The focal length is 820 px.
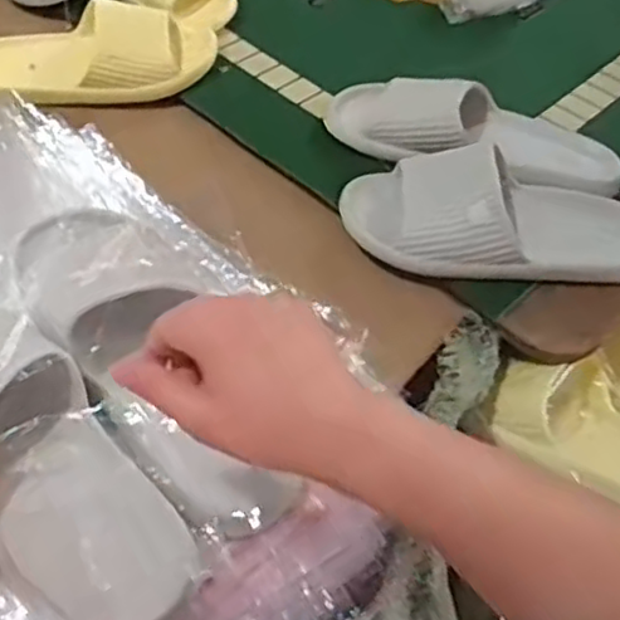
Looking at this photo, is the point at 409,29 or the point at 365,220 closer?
the point at 365,220

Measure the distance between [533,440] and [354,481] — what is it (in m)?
0.281

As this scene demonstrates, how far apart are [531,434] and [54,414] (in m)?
0.355

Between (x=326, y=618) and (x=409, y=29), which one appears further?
(x=409, y=29)

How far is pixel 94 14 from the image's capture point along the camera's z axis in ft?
2.555

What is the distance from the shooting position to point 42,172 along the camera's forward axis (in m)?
0.659

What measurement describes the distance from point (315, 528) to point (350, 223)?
274mm

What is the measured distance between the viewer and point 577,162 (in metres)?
0.770

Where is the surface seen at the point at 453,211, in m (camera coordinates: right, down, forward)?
(0.115, -0.080, 0.664)

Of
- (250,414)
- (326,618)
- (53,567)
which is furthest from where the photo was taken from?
(326,618)

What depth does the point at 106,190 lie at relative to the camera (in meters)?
0.669

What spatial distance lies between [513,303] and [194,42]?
0.423 metres

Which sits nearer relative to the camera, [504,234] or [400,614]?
[400,614]

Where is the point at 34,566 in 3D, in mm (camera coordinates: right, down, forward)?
(-152, 140, 459)

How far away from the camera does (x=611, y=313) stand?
69.0 cm

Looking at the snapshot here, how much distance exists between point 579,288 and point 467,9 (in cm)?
42.5

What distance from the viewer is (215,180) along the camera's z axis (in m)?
0.739

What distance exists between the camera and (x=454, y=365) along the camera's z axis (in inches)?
25.11

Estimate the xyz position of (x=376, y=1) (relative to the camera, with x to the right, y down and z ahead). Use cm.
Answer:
(8.1, -37.2, 96.5)

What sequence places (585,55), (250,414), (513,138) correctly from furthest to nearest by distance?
(585,55) → (513,138) → (250,414)

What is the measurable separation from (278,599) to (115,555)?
3.98 inches

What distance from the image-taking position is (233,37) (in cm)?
87.1
